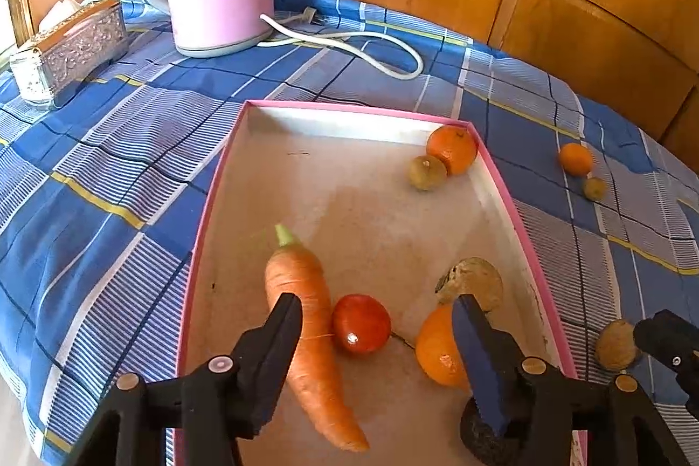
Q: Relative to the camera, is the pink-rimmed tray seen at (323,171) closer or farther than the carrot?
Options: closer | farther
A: farther
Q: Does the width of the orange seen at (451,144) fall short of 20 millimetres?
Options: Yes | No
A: No
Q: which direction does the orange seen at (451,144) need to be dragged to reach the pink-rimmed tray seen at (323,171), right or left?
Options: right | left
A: left
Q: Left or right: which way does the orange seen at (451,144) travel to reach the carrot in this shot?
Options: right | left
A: left
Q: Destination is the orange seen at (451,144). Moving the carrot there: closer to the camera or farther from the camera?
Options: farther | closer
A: farther
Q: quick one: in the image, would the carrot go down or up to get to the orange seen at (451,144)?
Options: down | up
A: up
